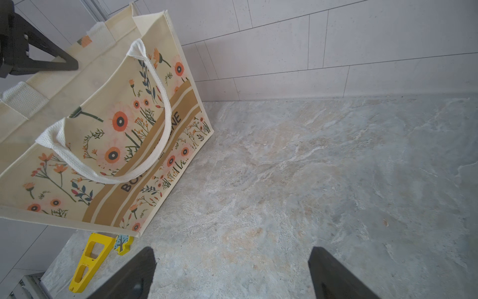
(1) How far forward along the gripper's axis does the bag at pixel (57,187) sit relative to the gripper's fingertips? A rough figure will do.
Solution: 15 cm.
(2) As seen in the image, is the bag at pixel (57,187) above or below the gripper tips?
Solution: Above.
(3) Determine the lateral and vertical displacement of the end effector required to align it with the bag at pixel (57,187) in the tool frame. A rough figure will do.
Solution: Left 27 cm, then down 7 cm.
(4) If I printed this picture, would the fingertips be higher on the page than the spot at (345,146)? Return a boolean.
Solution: False.
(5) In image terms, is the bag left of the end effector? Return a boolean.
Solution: True
